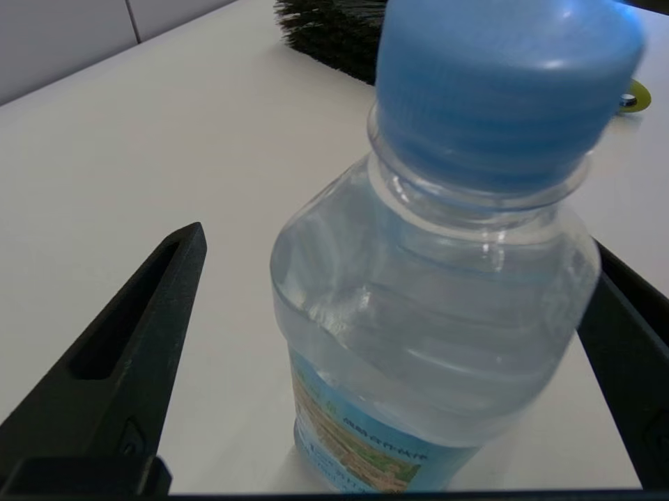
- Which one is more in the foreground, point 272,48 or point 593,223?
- Pretty sure it's point 593,223.
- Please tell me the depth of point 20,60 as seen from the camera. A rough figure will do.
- About 334 millimetres from the camera.
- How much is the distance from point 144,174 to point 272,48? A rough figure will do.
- They're about 185 millimetres apart.
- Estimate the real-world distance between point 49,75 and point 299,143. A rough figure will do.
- roughly 212 millimetres
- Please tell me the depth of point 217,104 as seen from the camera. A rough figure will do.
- Depth: 341 millimetres.
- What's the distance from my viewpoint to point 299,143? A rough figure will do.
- That's 313 millimetres.
